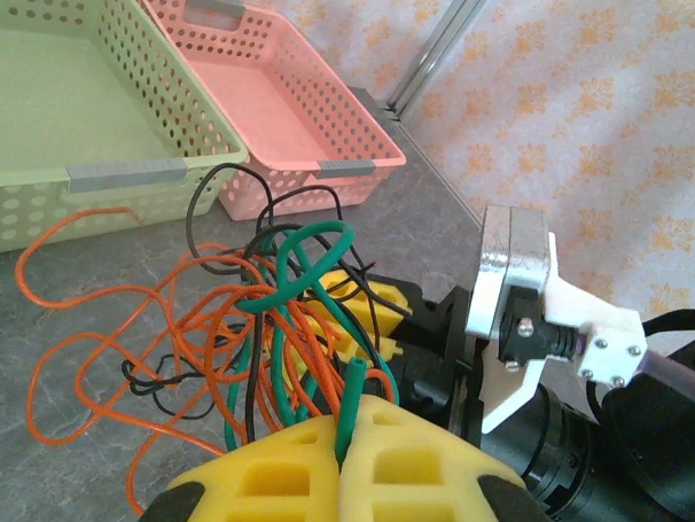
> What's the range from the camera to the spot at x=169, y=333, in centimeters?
Around 32.5 cm
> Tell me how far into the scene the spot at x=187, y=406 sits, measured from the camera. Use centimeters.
Around 29.9 cm
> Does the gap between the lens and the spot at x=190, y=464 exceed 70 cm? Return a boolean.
False
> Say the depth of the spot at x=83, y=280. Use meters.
Around 0.318 m
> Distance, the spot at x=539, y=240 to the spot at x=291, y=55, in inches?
Around 21.2 in
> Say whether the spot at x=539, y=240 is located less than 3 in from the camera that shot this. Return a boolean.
False
